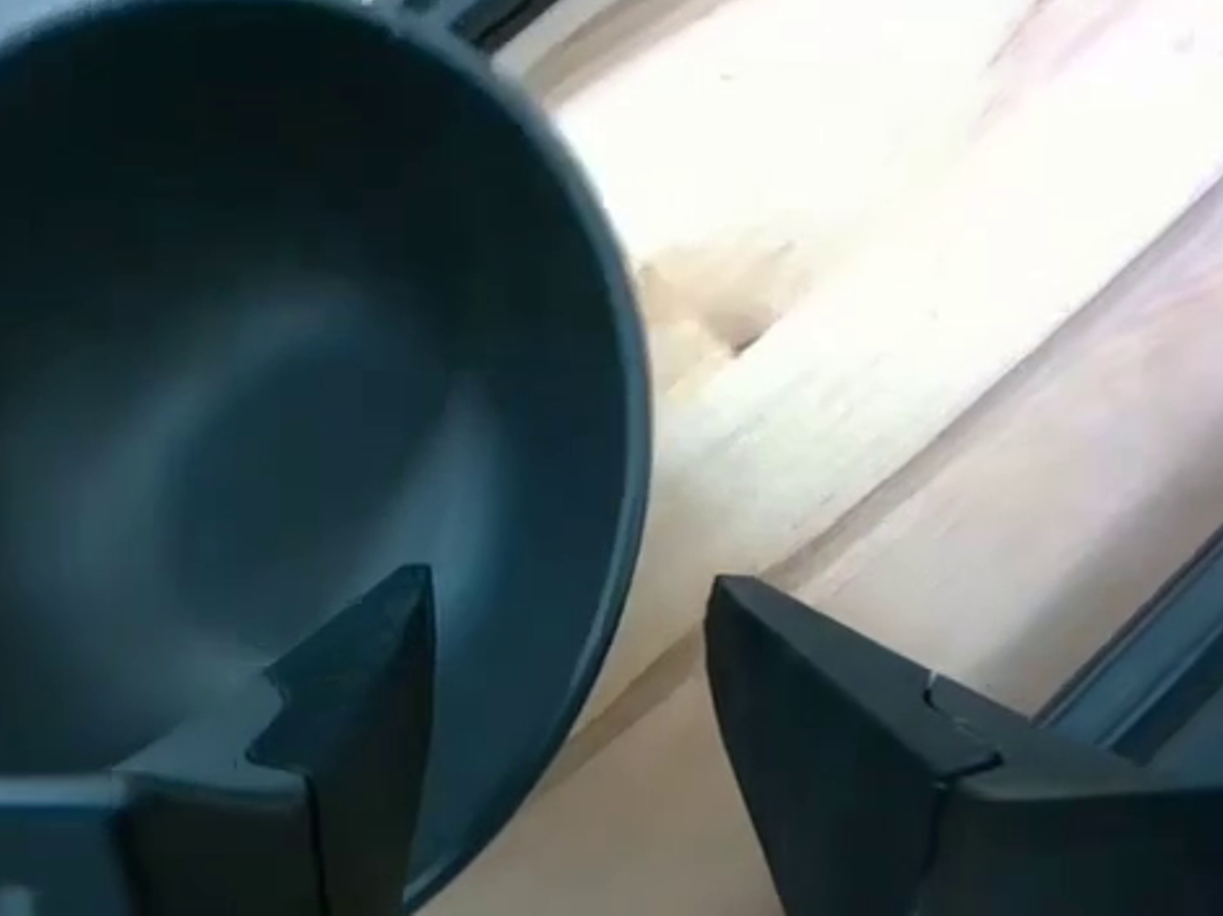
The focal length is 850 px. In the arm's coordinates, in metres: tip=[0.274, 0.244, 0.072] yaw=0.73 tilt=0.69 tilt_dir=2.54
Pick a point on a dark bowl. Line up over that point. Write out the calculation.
Dark bowl: pixel (183, 357)
Where the gripper would land: (586, 621)
Error right in the picture ≈ -0.090 m
Error up in the picture ≈ 0.064 m
Picture right, in the arm's axes = (cos(yaw), sin(yaw)) = (cos(0.73), sin(0.73)) = (0.745, 0.667)
Picture up, in the arm's axes = (-sin(yaw), cos(yaw)) = (-0.667, 0.745)
Move = error right × picture right + error up × picture up = -0.090 × (0.745, 0.667) + 0.064 × (-0.667, 0.745) = (-0.110, -0.012) m
New position = tip + move = (0.274, 0.244) + (-0.110, -0.012) = (0.164, 0.232) m
Distance to move = √((-0.110)² + (-0.012)²) = 0.111 m
Lined up before moving (within 0.02 m)? 0.111 ≥ 0.02, so no
